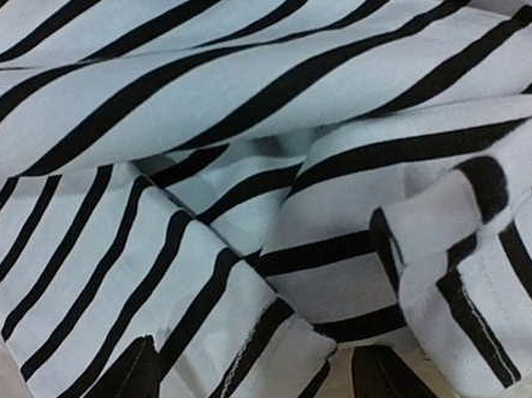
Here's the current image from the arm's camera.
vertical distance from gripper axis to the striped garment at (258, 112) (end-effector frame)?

The end-effector-frame vertical offset from the gripper line to the striped garment comes out to 55 mm up.

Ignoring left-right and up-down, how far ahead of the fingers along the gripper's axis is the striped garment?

The remaining forward travel before the fingers are even with the striped garment is 24 mm.

